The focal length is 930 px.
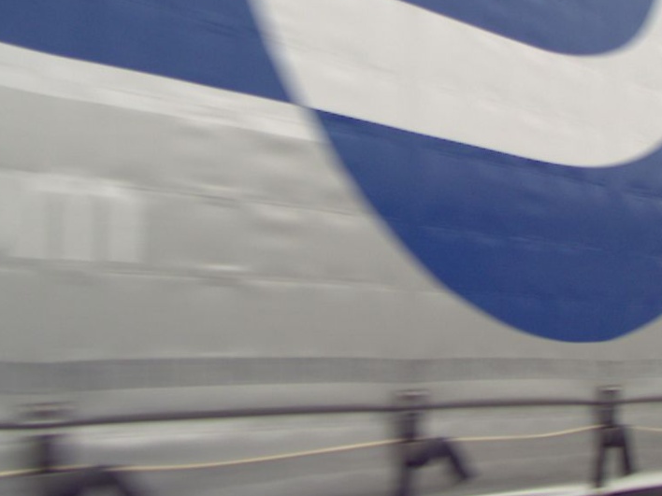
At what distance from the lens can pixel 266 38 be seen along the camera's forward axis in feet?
5.85

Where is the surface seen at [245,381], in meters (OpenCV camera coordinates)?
(-0.16, 0.24, 1.72)

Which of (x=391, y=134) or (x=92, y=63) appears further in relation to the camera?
(x=391, y=134)

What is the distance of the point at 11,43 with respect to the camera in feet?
5.23

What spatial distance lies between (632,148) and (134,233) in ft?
5.01

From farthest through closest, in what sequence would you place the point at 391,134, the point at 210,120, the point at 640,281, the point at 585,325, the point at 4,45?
the point at 640,281, the point at 585,325, the point at 391,134, the point at 210,120, the point at 4,45

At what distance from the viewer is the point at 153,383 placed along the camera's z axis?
1.61 metres

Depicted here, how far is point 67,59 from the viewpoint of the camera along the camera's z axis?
5.41 ft

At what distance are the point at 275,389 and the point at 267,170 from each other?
1.42 feet

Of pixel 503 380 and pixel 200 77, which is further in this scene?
pixel 503 380

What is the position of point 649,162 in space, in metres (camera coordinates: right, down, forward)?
(0.92, -0.24, 2.67)

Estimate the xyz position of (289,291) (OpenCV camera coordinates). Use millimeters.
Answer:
(-81, 85, 1843)

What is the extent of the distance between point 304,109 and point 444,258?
16.5 inches

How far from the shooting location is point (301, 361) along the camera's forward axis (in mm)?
2022

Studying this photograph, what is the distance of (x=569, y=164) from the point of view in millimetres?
2383

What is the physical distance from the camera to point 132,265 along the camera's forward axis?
1687 millimetres

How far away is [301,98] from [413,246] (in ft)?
1.22

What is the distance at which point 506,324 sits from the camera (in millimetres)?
2040

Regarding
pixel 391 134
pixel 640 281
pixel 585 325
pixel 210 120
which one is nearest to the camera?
pixel 210 120

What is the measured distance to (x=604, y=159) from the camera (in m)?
2.30

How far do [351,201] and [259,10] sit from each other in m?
0.38

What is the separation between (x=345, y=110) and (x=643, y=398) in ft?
3.90

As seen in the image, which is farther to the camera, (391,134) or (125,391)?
(391,134)
